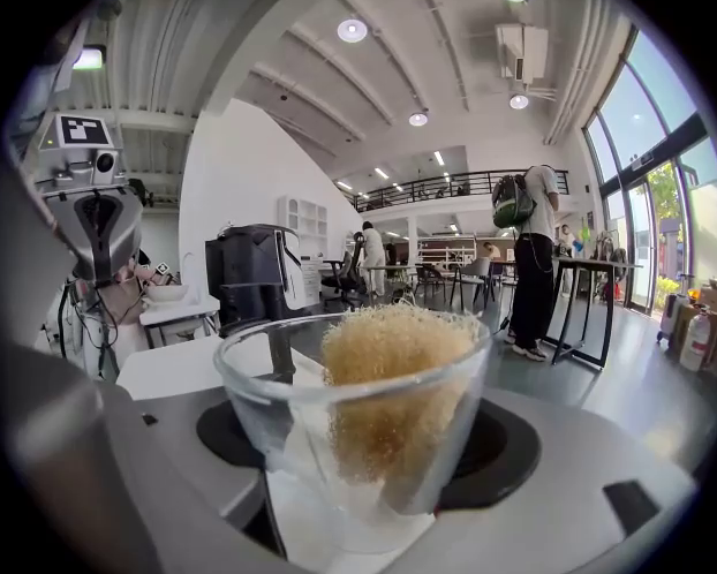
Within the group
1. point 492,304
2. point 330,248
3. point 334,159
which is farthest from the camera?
point 334,159

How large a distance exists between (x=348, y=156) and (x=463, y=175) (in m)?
4.659

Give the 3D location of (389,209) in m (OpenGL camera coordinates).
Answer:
(1.124, 2.878, -6.076)

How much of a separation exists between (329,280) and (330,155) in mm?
7128

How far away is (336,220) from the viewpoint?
4.035 metres

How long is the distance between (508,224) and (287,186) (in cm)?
333.8

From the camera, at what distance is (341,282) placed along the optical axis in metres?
2.534

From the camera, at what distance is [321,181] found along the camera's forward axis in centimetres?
354.4

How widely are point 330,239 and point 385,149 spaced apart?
4884 mm

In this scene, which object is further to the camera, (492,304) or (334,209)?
(334,209)

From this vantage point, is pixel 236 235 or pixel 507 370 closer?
pixel 507 370

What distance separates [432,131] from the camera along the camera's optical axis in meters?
4.675

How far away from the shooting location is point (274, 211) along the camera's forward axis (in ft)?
8.836

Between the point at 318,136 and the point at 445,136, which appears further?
the point at 318,136

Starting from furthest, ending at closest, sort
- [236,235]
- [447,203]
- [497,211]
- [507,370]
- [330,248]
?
1. [447,203]
2. [330,248]
3. [236,235]
4. [497,211]
5. [507,370]

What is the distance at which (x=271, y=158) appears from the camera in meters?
2.453

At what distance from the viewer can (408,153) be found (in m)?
5.295

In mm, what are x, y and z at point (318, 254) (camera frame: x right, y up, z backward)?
(-798, 659, -3416)

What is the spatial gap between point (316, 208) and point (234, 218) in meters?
1.609

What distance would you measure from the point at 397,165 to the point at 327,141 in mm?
3037

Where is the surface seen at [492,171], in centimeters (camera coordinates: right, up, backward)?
(414.4, 360.2, -400.8)

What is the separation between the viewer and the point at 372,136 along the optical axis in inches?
223.59

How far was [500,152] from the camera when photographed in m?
3.782
